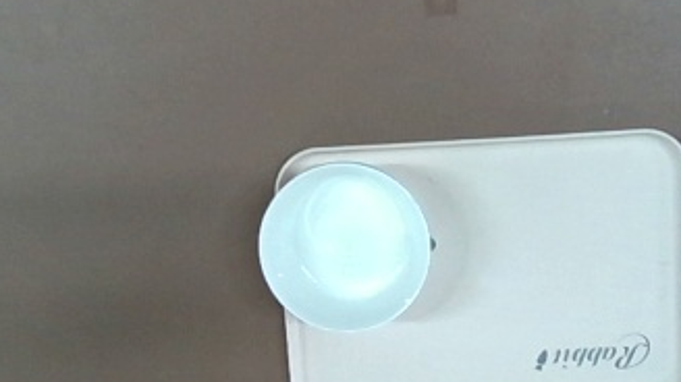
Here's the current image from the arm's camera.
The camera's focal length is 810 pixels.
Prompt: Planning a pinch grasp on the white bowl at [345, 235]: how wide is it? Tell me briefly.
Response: Probably around 0.119 m.

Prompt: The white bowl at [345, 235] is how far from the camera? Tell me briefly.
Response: Somewhere near 0.592 m.

